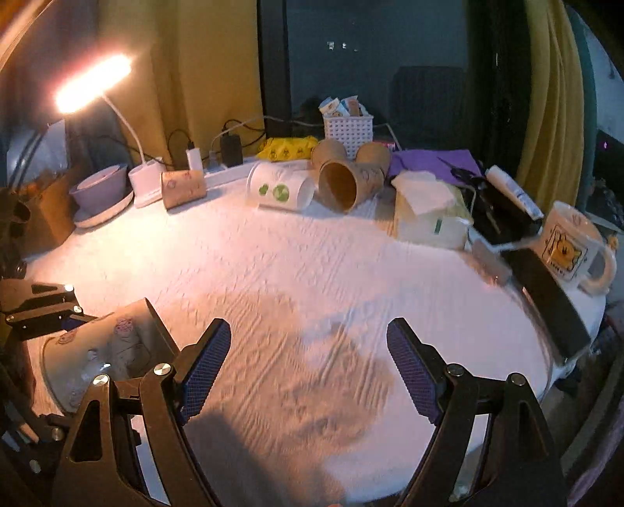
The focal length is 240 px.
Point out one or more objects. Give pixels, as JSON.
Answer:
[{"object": "cup", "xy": [98, 351]}]

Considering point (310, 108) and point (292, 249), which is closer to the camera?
point (292, 249)

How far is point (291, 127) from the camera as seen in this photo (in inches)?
20.90

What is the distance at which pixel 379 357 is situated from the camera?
16.5cm

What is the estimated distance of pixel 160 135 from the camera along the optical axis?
0.41 meters

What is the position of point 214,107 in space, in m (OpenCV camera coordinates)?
(-0.205, -0.321, 0.419)

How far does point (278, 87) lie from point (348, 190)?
0.35 m

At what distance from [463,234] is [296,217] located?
22.1 cm

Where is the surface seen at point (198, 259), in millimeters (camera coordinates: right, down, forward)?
(-136, 4, 273)

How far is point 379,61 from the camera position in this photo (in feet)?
1.66

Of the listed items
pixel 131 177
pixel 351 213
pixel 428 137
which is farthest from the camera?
pixel 428 137

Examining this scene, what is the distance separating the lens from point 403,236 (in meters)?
0.27

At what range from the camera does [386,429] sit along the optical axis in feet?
0.40

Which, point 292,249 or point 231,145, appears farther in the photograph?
point 231,145

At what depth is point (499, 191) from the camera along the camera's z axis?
0.30m

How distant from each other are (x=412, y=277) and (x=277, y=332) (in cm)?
14.1

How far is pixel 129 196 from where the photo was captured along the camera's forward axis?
418mm

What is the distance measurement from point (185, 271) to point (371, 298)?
8.20 inches
